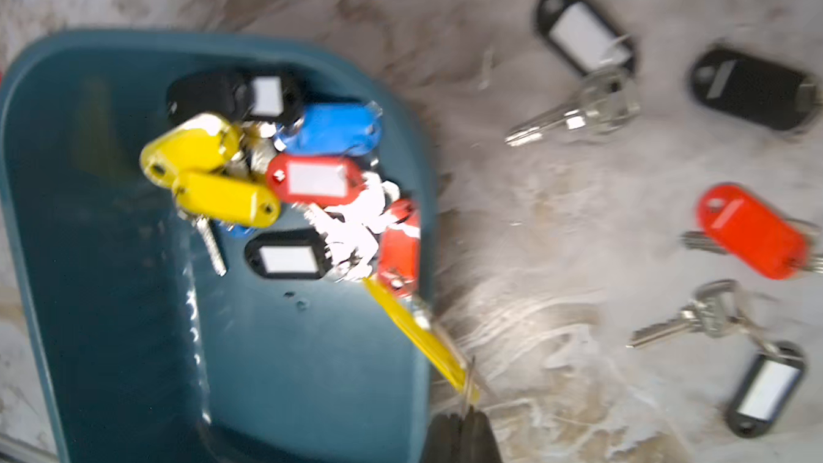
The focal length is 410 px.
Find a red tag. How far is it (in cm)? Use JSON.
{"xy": [737, 219], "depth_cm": 17.5}
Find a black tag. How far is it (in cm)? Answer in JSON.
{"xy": [773, 377], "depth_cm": 18.9}
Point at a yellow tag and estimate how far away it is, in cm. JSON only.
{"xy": [199, 145], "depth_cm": 18.5}
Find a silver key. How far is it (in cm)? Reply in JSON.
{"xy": [602, 107], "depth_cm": 17.2}
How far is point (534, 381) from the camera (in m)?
0.212
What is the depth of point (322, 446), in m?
0.239
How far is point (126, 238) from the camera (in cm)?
20.3
